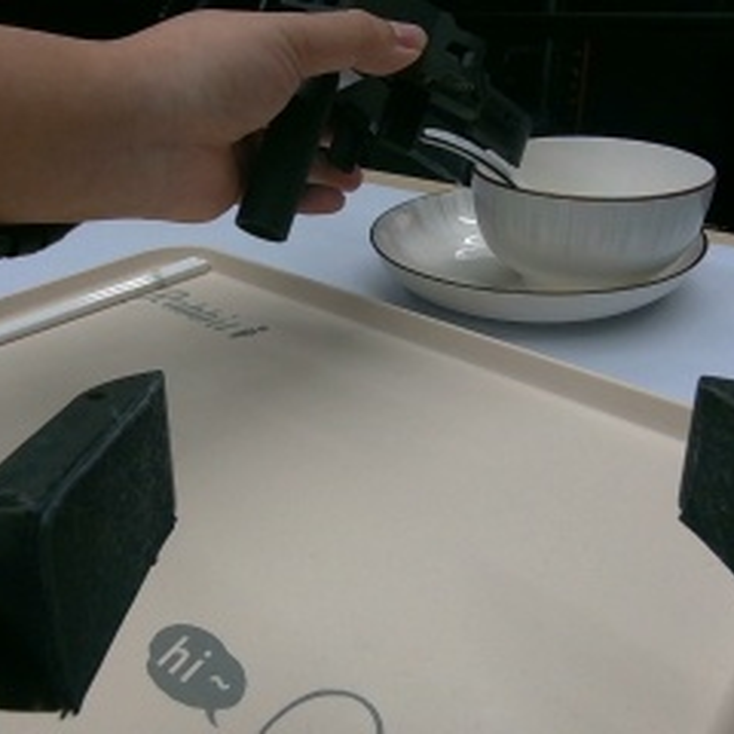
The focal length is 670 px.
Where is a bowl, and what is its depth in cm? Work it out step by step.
Pixel: (597, 221)
Edges: (475, 212), (704, 212)
Span in the image = 704 - 475 = 229 px
Physical span ≈ 10.9 cm
Distance = focal length · physical span / span in the image = 670 · 10.9 / 229 = 31.9 cm
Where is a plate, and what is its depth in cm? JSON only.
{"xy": [426, 237], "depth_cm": 43.2}
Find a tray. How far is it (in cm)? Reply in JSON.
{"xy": [435, 573], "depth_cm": 19.7}
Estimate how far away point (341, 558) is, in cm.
20.4
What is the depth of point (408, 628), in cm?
18.1
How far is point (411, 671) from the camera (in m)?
0.169
